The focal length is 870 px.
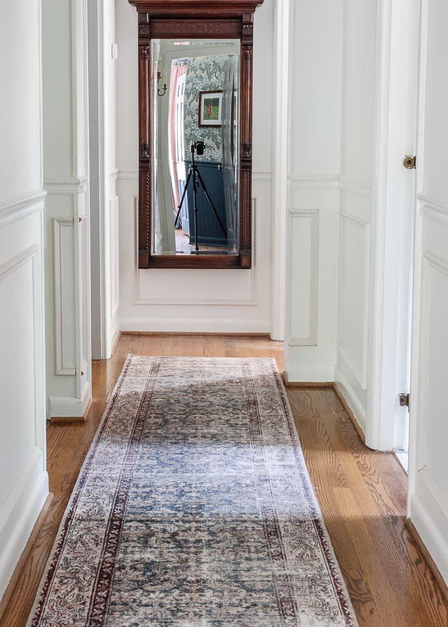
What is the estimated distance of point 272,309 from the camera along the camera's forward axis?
17.8 ft

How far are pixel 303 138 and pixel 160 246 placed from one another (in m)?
1.48

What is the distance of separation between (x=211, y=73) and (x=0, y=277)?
331 cm

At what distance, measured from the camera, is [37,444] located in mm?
2790

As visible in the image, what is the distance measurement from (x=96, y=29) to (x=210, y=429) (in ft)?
7.06

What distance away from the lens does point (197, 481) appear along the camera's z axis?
3.06 metres

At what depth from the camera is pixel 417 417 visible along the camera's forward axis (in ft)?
8.69

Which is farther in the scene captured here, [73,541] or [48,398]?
[48,398]

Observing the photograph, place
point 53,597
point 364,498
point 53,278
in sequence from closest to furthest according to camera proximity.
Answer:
1. point 53,597
2. point 364,498
3. point 53,278

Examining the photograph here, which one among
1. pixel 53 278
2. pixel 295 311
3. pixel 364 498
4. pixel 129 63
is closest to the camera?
pixel 364 498

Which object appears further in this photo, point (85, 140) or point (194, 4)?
point (194, 4)

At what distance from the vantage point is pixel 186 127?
5.21 m

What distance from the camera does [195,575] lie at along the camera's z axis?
2388 mm

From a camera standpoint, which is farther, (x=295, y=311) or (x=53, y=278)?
(x=295, y=311)

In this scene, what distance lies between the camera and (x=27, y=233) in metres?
2.54

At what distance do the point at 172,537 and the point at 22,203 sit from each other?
1077mm

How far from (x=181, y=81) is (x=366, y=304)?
7.43 feet

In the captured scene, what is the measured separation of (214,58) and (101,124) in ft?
3.44

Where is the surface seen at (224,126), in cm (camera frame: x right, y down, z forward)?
(0, -114, 522)

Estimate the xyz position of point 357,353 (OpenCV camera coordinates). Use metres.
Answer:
(0.58, 0.17, 3.82)

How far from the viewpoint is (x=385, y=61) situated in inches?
125

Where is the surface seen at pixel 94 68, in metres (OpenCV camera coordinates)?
(-0.68, -1.28, 4.42)

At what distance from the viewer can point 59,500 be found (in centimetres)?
291
